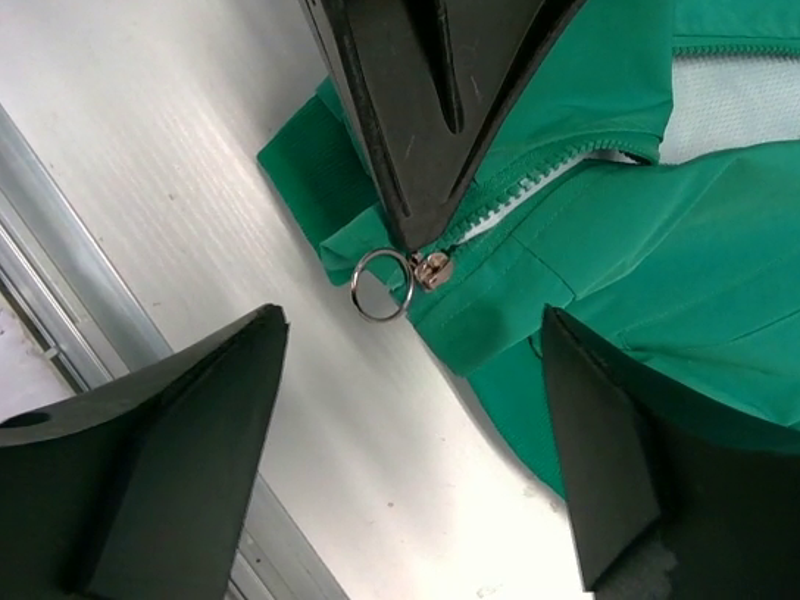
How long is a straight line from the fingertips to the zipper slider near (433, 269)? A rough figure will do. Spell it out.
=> two centimetres
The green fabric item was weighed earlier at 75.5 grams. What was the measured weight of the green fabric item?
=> The green fabric item weighed 75.5 grams.
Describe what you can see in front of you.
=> A green fabric item with a partly open zipper lies on a pale, smooth surface, and a metal ring hangs at the zipper's slider. Three dark gripper fingers reach into view, one from the top and two from the bottom corners. Metal rails run along the left side of the surface.
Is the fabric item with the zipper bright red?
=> No, the fabric item with the zipper is green.
